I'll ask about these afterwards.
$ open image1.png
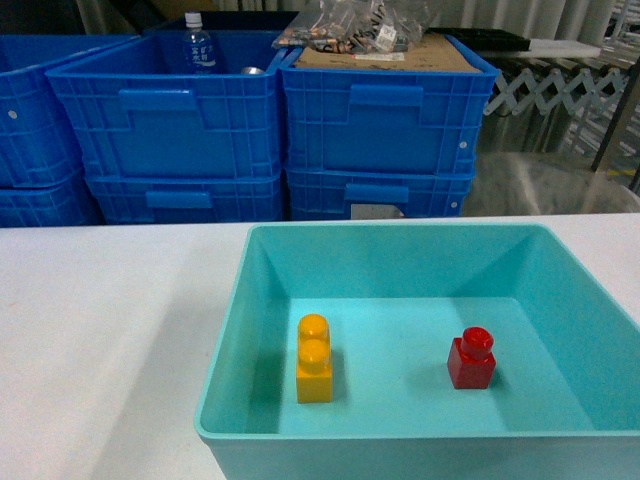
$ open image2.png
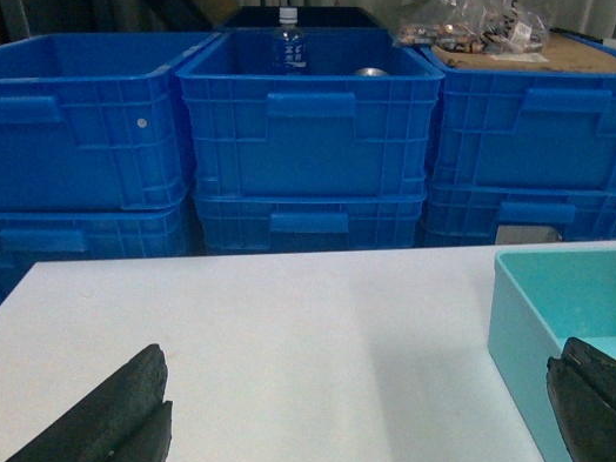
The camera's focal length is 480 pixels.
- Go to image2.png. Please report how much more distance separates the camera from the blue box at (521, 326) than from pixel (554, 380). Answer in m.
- 0.26 m.
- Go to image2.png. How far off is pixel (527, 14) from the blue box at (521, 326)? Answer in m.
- 0.64 m.
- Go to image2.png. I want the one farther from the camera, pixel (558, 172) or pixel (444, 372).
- Pixel (558, 172).
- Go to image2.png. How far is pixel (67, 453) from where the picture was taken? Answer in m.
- 0.07 m.
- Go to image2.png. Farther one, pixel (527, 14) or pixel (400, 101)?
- Pixel (527, 14).
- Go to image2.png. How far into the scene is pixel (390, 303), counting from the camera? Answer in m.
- 0.51 m.
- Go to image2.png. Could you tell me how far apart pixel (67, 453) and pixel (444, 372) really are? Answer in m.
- 0.40 m.
